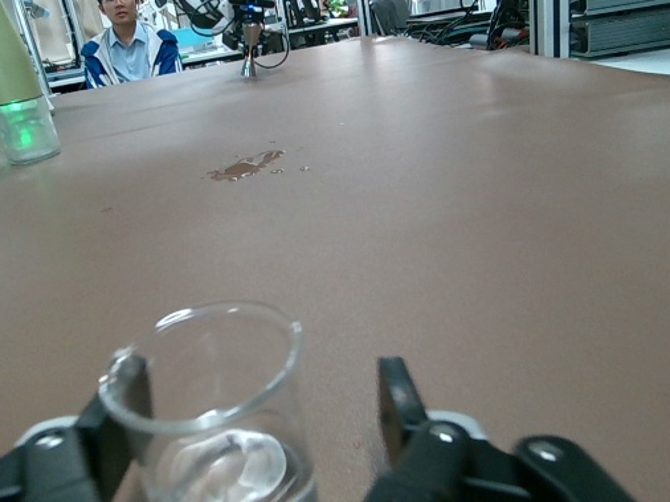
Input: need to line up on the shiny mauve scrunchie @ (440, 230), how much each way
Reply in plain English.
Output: I don't see a shiny mauve scrunchie.
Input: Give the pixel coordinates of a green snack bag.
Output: I can't tell, because I don't see any green snack bag.
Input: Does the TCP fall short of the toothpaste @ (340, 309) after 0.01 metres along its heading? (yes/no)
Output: I can't see the toothpaste here.
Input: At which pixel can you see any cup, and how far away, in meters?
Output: (208, 404), 0.196 metres
